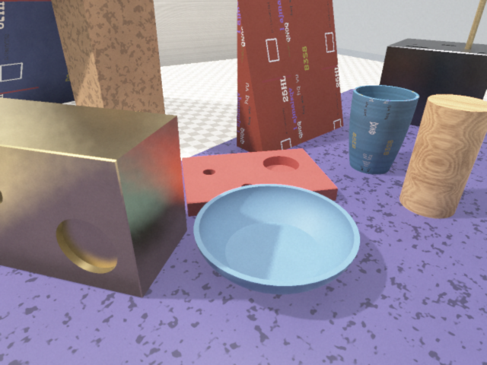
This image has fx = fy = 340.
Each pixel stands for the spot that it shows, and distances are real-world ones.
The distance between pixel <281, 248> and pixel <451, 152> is 4.5 inches.
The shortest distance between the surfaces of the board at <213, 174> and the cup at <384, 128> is 1.3 inches.
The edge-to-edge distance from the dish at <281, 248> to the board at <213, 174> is 0.2 inches.
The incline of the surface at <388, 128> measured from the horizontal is 85 deg.
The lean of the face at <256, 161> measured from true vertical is 90 deg.
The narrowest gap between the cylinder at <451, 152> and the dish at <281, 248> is 2.4 inches.
